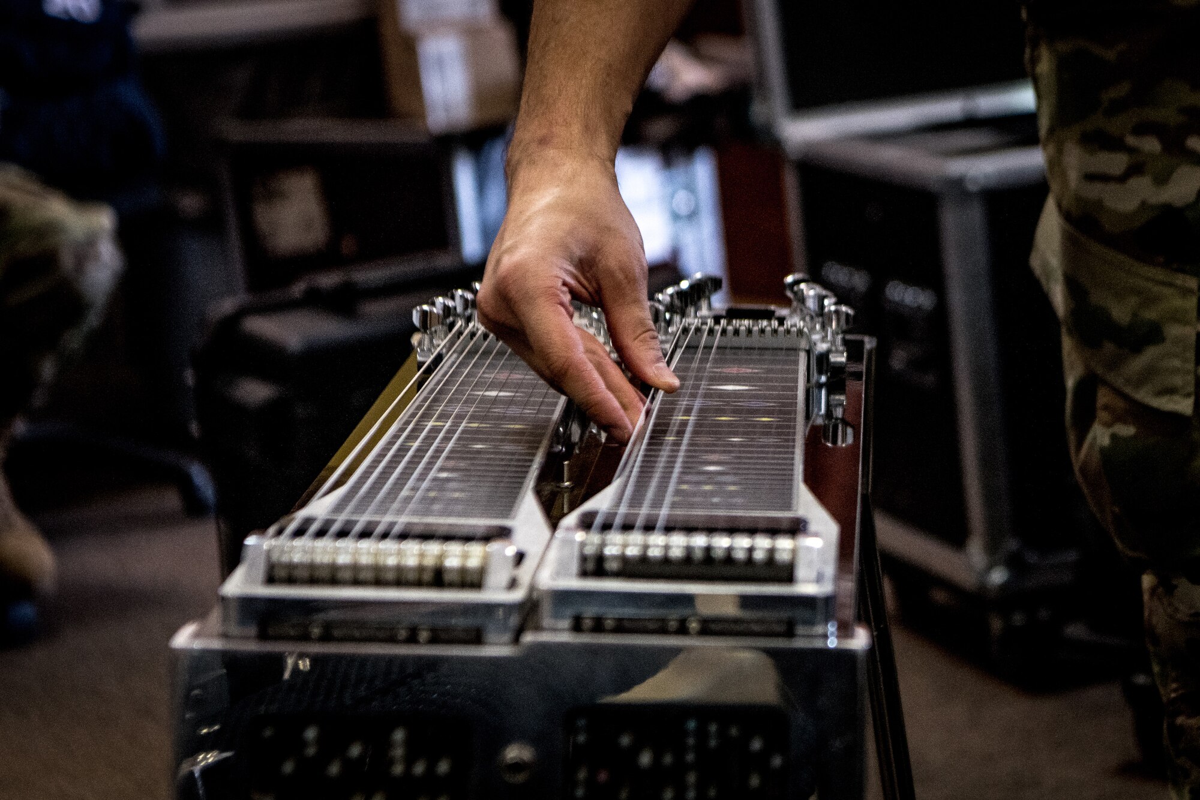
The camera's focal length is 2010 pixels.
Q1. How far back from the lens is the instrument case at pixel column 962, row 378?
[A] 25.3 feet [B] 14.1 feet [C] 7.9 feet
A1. C

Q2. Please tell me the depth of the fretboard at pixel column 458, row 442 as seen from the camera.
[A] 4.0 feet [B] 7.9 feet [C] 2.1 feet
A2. A

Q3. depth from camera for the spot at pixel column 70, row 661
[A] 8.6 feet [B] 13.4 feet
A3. A

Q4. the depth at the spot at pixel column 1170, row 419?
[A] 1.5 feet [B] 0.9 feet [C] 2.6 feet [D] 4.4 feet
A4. D

